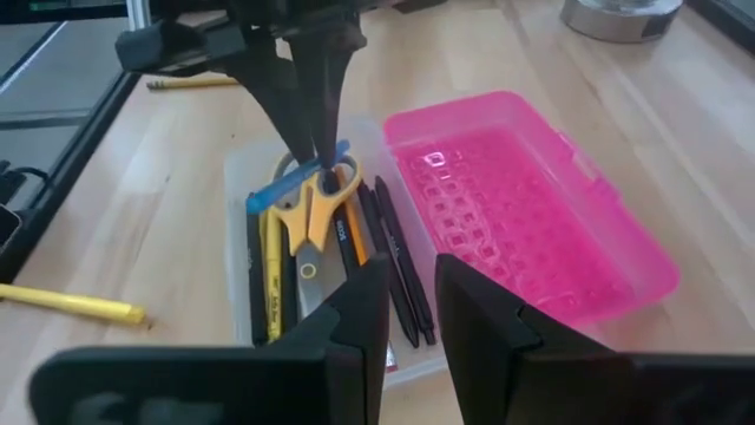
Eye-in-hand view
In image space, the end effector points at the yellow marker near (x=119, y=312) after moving down.
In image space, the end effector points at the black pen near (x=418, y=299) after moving down.
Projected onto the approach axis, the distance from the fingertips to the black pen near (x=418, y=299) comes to twelve centimetres.
